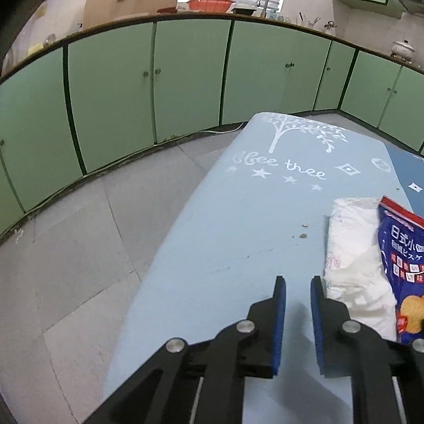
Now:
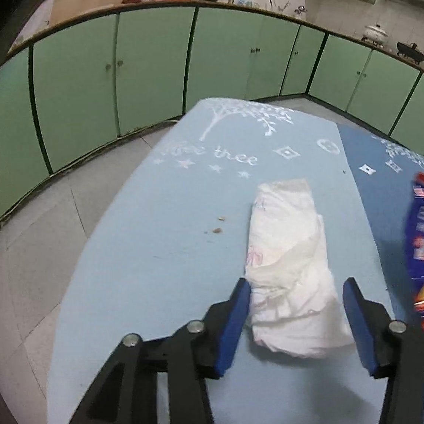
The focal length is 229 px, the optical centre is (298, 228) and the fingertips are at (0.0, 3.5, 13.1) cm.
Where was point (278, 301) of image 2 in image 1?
[355, 296]
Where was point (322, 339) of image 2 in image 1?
[393, 333]
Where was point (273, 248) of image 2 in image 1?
[349, 254]
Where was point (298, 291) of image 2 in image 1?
[371, 289]
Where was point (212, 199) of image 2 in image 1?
[293, 208]
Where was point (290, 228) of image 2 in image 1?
[363, 238]
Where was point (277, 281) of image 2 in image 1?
[353, 281]
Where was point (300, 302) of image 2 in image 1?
[374, 297]
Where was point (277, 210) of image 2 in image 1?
[351, 222]
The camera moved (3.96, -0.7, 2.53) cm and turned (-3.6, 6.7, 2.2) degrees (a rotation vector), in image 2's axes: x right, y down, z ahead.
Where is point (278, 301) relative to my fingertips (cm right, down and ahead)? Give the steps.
In image 1: (355, 296)
Lens distortion: too large to triangulate
Estimated depth ≈ 11.6 cm
Right of the camera = (x − centre x) × depth ÷ focal length = (278 − 298) × 11.6 ÷ 229 = -1.0 cm
Down from the camera = (y − centre y) × depth ÷ focal length = (301 − 228) × 11.6 ÷ 229 = 3.7 cm
Offset = (right, down, depth) − fingertips = (-1.0, 3.7, 11.6) − (0.0, 3.5, 13.1) = (-1.0, 0.2, -1.5) cm
Between the fingers? yes
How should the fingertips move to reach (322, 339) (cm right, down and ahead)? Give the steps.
In image 1: (393, 333)
Lens distortion: too large to triangulate
Estimated depth ≈ 11.1 cm
Right of the camera ≈ 1.3 cm
Down from the camera ≈ 5.9 cm
Offset = (right, down, depth) − fingertips = (1.3, 5.9, 11.1) − (0.0, 3.5, 13.1) = (1.3, 2.4, -2.0) cm
Between the fingers? maybe
